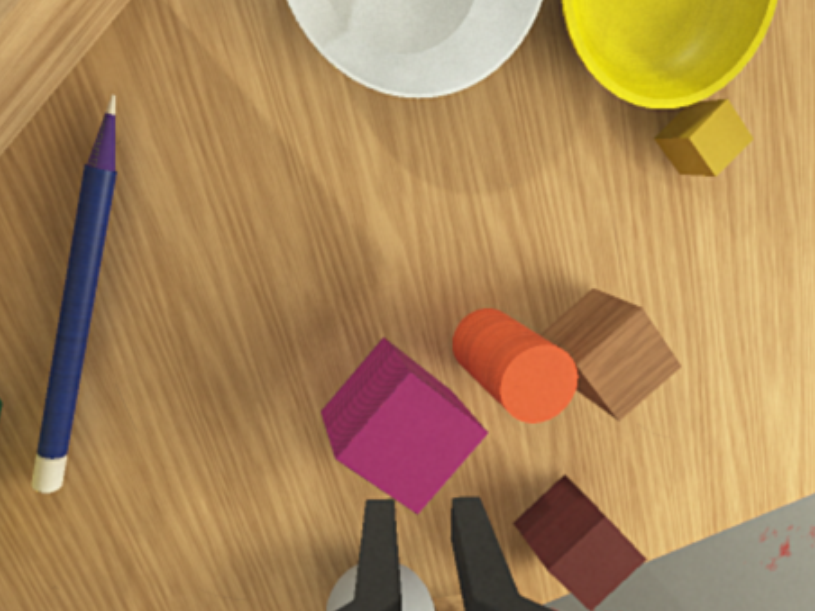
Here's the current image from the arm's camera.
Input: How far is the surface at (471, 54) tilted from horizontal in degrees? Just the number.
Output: 47
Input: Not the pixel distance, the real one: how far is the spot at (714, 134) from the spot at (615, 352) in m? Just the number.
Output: 0.086
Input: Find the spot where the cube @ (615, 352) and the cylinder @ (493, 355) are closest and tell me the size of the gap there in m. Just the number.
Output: 0.008
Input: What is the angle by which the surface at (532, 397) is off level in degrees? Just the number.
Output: 0
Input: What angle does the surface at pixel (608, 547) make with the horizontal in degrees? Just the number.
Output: 0
